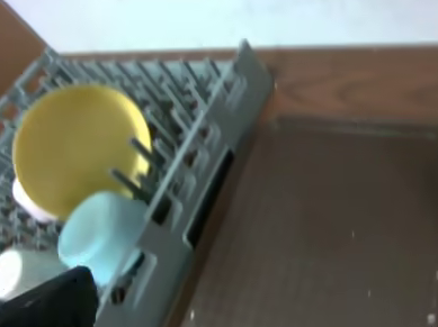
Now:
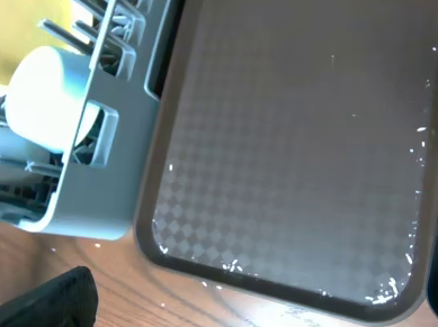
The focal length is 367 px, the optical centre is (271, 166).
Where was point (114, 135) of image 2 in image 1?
[148, 279]
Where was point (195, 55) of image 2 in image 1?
[231, 213]
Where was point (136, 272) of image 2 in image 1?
out of view
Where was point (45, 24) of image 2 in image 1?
[113, 171]
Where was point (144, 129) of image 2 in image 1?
[175, 274]
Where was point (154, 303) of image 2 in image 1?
out of view
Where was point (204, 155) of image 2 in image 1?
[226, 308]
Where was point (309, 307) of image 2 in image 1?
out of view
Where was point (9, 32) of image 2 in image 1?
[81, 174]
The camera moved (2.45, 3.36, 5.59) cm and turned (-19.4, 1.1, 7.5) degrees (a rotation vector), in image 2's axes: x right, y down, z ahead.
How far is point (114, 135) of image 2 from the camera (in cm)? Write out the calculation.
Same point in image 1: (148, 279)
Lens distortion: small
Without the rotation = (148, 279) rotated by (19.4, -1.1, -7.5) degrees = (154, 167)
Shift in x = 154 - 114 = 40 px
Pixels from centre = 154 - 271 = -117 px
Depth = (focal length * move right - pixels from centre * move ahead) / shift = (367 * 2.45 - (-117) * 5.59) / 40 = (899.15 - (-654.03)) / 40 = 1553.18 / 40 = 38.8 cm
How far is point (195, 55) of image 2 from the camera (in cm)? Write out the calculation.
Same point in image 1: (231, 213)
Lens distortion: small
Without the rotation = (231, 213) rotated by (19.4, -1.1, -7.5) degrees = (222, 93)
Shift in y = 93 - 55 = 38 px
Pixels from centre = 93 - 166 = -73 px
Depth = (focal length * move down - pixels from centre * move ahead) / shift = (367 * 3.36 - (-73) * 5.59) / 38 = (1233.12 - (-408.07)) / 38 = 1641.19 / 38 = 43.2 cm
